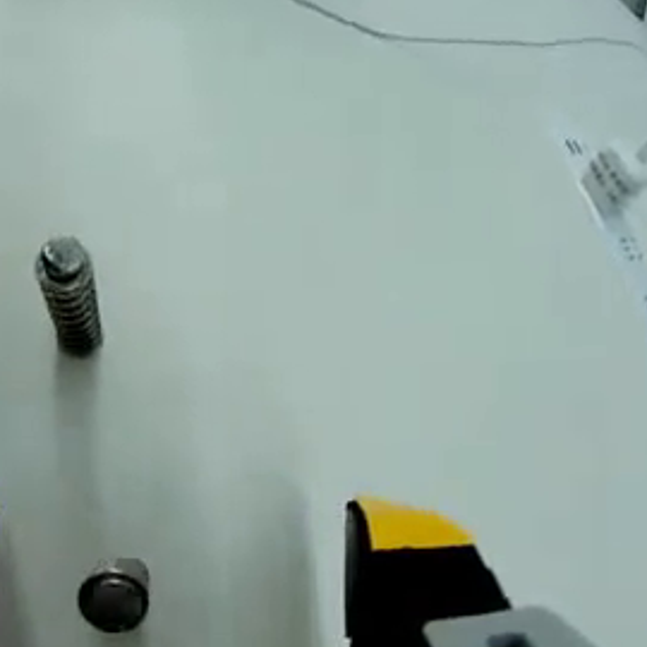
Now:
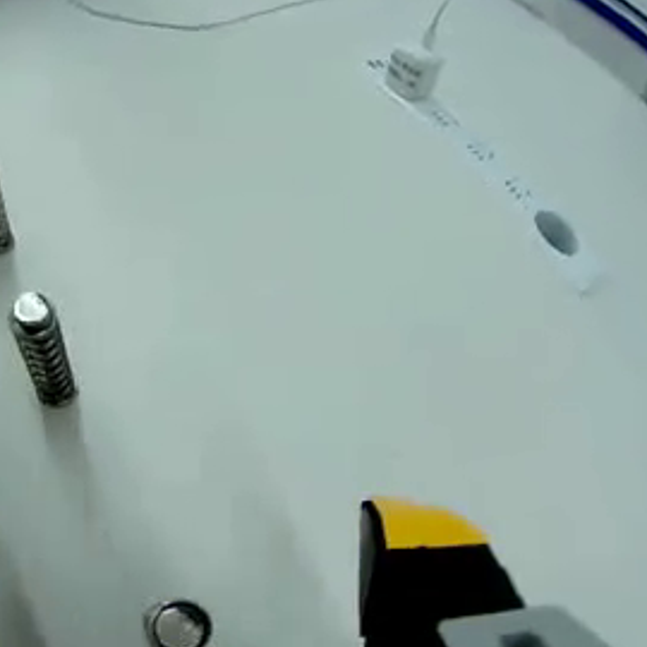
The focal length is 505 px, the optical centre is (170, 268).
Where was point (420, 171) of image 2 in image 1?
[598, 327]
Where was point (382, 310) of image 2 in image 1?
[512, 532]
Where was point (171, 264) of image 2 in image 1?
[300, 431]
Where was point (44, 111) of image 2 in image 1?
[174, 118]
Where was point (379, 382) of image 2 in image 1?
hidden
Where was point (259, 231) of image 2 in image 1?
[418, 396]
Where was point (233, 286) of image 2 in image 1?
[367, 479]
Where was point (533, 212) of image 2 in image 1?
out of view
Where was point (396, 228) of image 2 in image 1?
[559, 415]
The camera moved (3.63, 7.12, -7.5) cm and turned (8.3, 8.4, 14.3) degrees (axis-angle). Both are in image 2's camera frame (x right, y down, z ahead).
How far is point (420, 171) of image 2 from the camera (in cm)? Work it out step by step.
In image 1: (598, 327)
Lens distortion: too large to triangulate
Depth ≈ 29.7 cm
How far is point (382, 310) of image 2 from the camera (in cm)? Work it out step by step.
In image 1: (512, 532)
Lens distortion: too large to triangulate
Depth ≈ 22.5 cm
